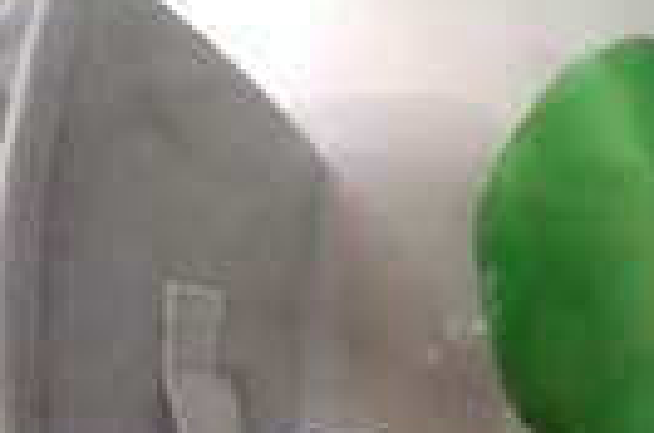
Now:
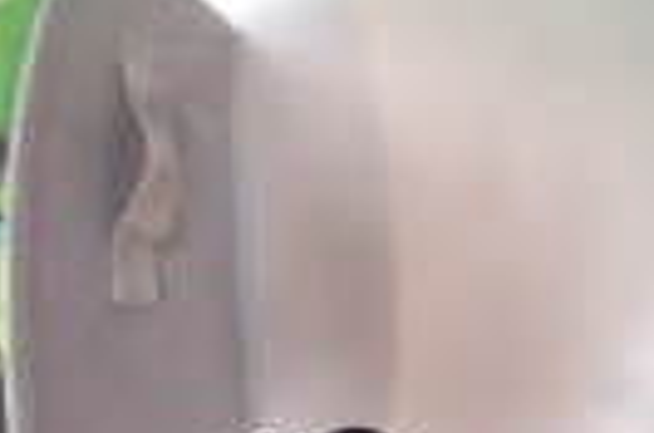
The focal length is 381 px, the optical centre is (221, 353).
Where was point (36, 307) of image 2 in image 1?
out of view
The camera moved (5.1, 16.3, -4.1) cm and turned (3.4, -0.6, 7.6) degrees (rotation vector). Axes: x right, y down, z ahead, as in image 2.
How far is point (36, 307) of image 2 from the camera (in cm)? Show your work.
In image 1: out of view, so can't triangulate
Depth ≈ 15.3 cm
